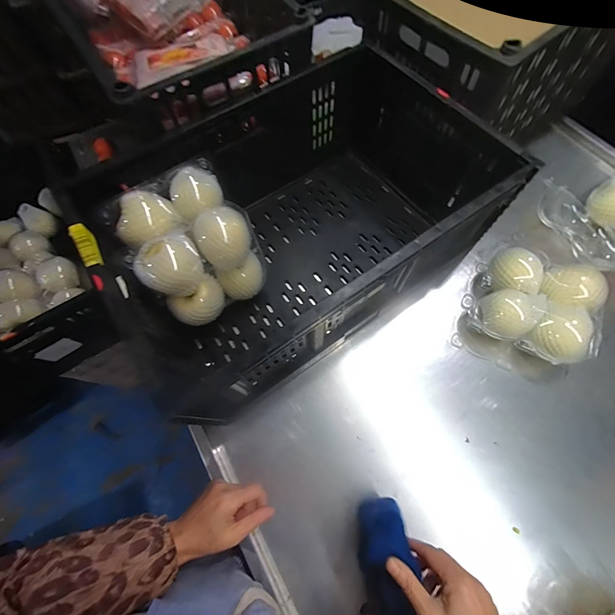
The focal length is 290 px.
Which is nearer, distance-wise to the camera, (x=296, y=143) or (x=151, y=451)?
(x=296, y=143)

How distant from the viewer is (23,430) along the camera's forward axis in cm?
123.9

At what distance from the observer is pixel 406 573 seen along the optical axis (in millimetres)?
310

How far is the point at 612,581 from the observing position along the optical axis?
1.341ft

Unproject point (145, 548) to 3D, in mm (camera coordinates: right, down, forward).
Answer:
(-176, 261, 317)

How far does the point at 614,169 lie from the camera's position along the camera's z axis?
67.4 centimetres

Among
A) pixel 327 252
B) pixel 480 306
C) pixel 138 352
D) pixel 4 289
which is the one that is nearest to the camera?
pixel 480 306

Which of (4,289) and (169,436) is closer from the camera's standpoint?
(4,289)

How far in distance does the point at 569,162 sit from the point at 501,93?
1.266ft

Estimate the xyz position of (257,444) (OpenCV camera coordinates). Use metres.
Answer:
(-0.084, 0.229, 0.491)

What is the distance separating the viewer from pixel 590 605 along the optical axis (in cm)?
40.4

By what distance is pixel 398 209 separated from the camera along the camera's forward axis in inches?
25.87

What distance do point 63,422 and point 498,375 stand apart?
5.353ft

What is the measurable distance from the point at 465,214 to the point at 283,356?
31.4cm

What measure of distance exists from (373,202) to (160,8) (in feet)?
1.712

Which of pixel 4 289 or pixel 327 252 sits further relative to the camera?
pixel 4 289

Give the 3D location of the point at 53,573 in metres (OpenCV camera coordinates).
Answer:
(-0.242, 0.253, 0.279)

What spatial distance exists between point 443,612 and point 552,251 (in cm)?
62.9

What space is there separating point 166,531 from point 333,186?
682 millimetres

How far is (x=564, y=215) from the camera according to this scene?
0.565m

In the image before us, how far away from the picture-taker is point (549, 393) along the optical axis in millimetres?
495

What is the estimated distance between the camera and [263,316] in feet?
1.876

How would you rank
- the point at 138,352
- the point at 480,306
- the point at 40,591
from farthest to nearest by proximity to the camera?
the point at 138,352
the point at 480,306
the point at 40,591
